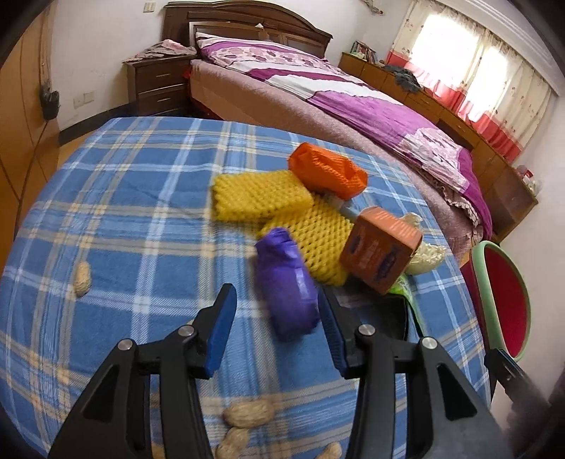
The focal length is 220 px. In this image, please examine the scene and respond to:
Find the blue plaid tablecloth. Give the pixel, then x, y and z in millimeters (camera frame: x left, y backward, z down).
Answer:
(141, 212), at (125, -167, -19)

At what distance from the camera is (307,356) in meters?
0.13

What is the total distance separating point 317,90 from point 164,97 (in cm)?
106.5

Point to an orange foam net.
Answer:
(328,169)

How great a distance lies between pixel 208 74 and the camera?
1.02 metres

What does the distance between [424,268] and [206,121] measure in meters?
0.34

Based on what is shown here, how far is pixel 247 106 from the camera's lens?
938mm

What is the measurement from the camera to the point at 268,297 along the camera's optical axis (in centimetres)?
14.2

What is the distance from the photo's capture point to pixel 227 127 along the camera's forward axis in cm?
29.1

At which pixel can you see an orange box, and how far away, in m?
(381,247), 0.138 m

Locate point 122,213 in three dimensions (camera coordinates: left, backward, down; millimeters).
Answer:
(144, -160, -19)

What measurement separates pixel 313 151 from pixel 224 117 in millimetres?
1148

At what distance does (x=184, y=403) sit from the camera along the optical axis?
1.67 inches

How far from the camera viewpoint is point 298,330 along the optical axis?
0.12m

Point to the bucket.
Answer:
[480, 275]

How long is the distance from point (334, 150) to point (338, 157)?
154 mm

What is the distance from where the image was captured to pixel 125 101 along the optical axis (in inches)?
44.64

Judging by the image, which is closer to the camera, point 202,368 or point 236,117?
point 202,368

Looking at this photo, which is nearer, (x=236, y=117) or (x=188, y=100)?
(x=236, y=117)

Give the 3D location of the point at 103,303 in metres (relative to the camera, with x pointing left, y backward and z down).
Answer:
(0.127, -0.111, 0.050)

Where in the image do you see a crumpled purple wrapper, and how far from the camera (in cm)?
(286, 282), 13.5 cm

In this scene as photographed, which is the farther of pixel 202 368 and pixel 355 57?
pixel 355 57
